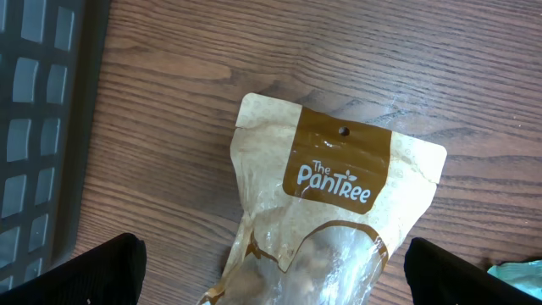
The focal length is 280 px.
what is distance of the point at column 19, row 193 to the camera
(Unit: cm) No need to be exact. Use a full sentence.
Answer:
In this image, the depth of the point at column 19, row 193 is roughly 17 cm.
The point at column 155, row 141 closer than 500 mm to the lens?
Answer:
yes
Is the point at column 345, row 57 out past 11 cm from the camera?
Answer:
yes
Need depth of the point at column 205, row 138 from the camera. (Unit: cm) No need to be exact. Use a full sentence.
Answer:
From the viewpoint of this photo, the point at column 205, row 138 is 23 cm away.
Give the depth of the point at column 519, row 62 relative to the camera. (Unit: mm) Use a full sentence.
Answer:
From the lens, the point at column 519, row 62 is about 192 mm away.
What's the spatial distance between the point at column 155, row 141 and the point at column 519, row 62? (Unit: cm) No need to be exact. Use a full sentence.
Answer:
Measured in 3D, the distance from the point at column 155, row 141 to the point at column 519, row 62 is 28 cm.
